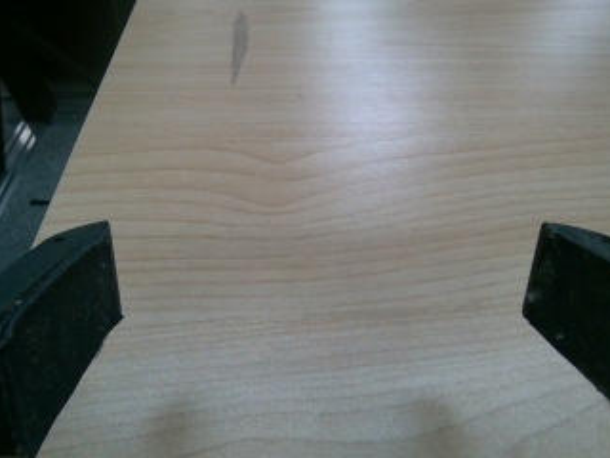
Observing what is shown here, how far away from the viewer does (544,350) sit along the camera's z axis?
0.14 metres

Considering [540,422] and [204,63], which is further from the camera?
[204,63]

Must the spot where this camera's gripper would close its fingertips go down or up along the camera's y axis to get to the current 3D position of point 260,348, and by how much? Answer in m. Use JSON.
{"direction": "down", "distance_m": 0.034}

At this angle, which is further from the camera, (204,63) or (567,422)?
(204,63)

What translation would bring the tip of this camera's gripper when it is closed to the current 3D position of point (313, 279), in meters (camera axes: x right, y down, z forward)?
(0.000, 0.013, 0.048)

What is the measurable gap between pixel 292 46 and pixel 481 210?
17.8 centimetres

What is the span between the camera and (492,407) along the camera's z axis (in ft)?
0.43

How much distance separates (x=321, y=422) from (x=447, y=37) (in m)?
0.28

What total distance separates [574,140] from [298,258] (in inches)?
6.50

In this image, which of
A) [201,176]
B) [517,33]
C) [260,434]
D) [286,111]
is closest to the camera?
[260,434]

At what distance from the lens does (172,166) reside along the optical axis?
201 millimetres

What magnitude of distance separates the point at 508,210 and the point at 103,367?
6.89 inches

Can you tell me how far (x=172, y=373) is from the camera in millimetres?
134

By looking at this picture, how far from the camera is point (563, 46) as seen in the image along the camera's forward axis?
0.30m

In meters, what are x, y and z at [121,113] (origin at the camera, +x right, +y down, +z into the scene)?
(-0.105, -0.066, 0.228)

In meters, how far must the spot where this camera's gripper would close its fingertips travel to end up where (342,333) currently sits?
0.05

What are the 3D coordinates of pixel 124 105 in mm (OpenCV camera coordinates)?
(-105, -72, 233)

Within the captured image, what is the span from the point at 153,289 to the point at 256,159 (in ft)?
0.28

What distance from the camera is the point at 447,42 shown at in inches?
11.73

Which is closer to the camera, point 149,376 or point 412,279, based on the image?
point 149,376

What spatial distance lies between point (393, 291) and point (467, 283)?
2.9 cm

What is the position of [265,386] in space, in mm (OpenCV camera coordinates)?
(-13, 51, 133)

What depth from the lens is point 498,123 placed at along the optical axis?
0.23 meters

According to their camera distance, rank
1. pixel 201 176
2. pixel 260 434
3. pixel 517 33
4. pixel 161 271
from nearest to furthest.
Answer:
pixel 260 434, pixel 161 271, pixel 201 176, pixel 517 33

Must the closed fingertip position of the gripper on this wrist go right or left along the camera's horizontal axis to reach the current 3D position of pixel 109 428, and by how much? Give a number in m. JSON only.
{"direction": "left", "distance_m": 0.062}

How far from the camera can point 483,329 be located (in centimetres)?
15.0

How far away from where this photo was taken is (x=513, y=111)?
0.24 metres
